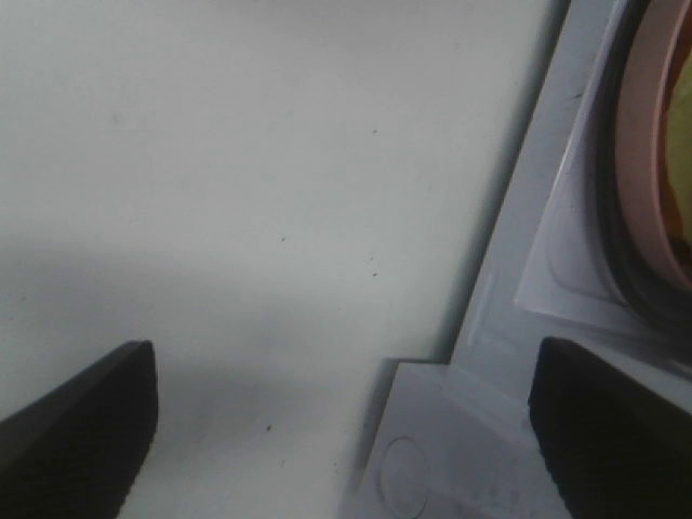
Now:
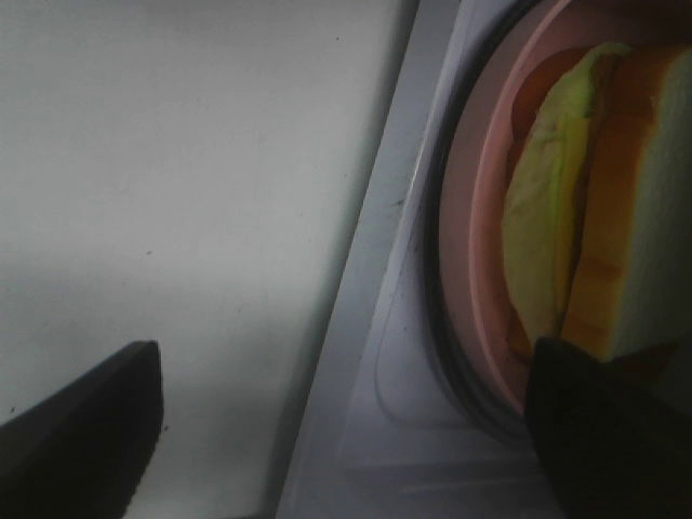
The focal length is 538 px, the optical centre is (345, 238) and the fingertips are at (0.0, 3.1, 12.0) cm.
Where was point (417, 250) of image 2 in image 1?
[588, 140]
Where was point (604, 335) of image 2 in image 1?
out of view
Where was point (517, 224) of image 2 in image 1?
[682, 114]
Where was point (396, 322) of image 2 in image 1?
[566, 198]
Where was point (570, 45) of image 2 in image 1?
out of view
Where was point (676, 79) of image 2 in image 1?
out of view
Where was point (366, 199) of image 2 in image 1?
[539, 100]
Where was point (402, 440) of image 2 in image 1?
[563, 299]
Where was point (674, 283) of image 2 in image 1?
out of view
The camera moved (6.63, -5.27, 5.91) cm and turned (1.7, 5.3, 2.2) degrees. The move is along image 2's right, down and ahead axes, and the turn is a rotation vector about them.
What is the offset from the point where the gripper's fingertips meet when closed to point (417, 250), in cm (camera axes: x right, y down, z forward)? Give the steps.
Match in image 1: (588, 140)
Lens distortion: small
Corrected for the turn = (588, 140) rotated by (-1.7, -5.3, -2.2) degrees = (526, 152)
Parallax in x = 526 - 417 = 109 px
Pixels from centre = 526 - 345 = 181 px
Depth = (focal length * move right - pixels from centre * move ahead) / parallax = (538 * 6.63 - 181 * 5.91) / 109 = (3566.94 - 1069.71) / 109 = 2497.23 / 109 = 22.9 cm
Right of the camera = (x - centre x) * depth / focal length = (417 - 345) * 22.9 / 538 = 3.1 cm
Down from the camera = (y - centre y) * depth / focal length = (250 - 238) * 22.9 / 538 = 0.5 cm
Offset = (right, down, depth) - fingertips = (3.1, 0.5, 22.9) - (0.0, 3.1, 12.0) = (3.1, -2.6, 10.9) cm
Between the fingers? no
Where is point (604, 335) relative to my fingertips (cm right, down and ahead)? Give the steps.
Match in image 1: out of view, so can't triangulate
Estimated depth ≈ 23.3 cm
Right of the camera = (x - centre x) * depth / focal length = (604 - 345) * 23.3 / 538 = 11.2 cm
Down from the camera = (y - centre y) * depth / focal length = (335 - 238) * 23.3 / 538 = 4.2 cm
Offset = (right, down, depth) - fingertips = (11.2, 4.2, 23.3) - (0.0, 3.1, 12.0) = (11.2, 1.1, 11.3) cm
Between the fingers? no
